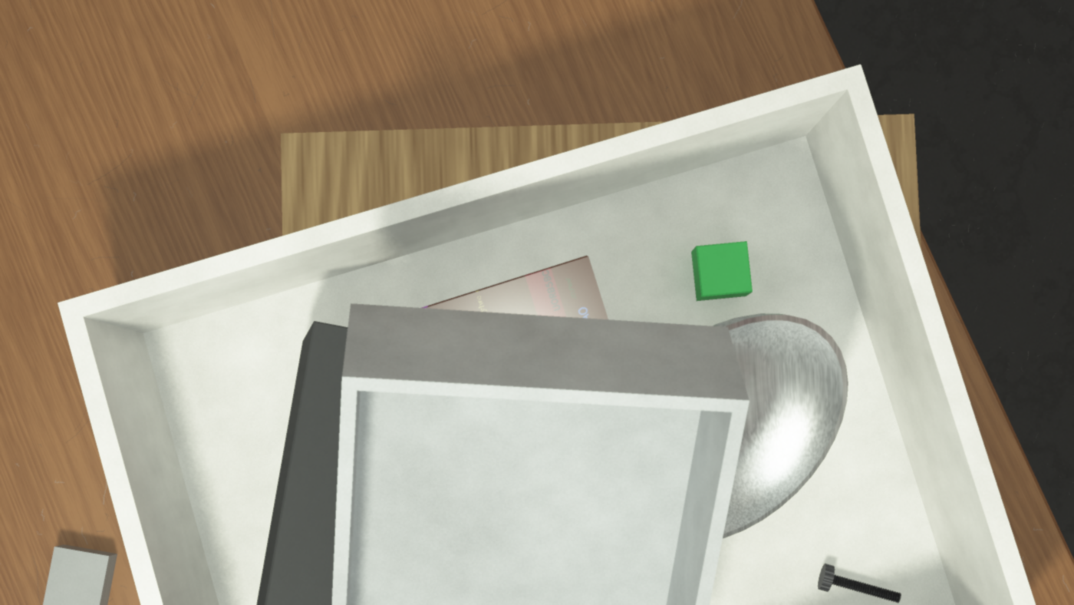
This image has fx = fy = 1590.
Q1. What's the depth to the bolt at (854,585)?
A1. 0.85 metres.

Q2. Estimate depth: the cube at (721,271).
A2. 0.84 metres.

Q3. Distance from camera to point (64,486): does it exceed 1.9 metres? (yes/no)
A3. No.

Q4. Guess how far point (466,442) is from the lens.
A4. 0.70 metres.

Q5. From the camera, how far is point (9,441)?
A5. 0.87 metres.

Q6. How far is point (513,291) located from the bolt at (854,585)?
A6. 0.25 metres.

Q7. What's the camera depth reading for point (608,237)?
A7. 0.87 metres.

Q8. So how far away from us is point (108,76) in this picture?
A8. 0.88 metres.

